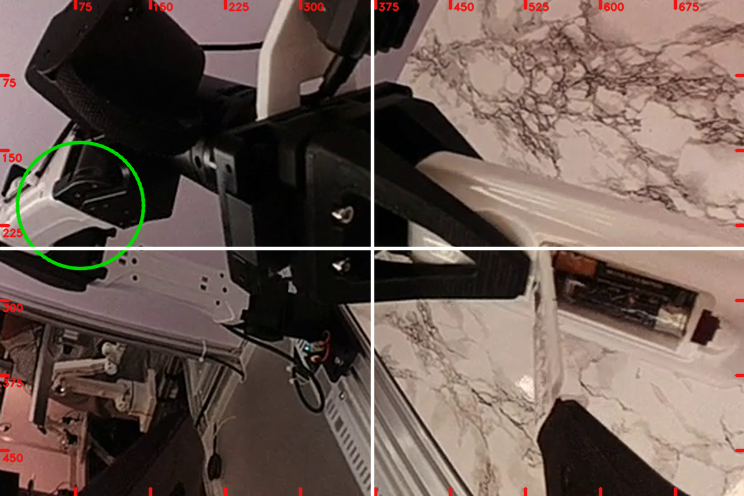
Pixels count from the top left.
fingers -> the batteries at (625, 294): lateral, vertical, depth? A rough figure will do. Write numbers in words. Right by seventy-five millimetres / up by two millimetres / forward by forty-one millimetres.
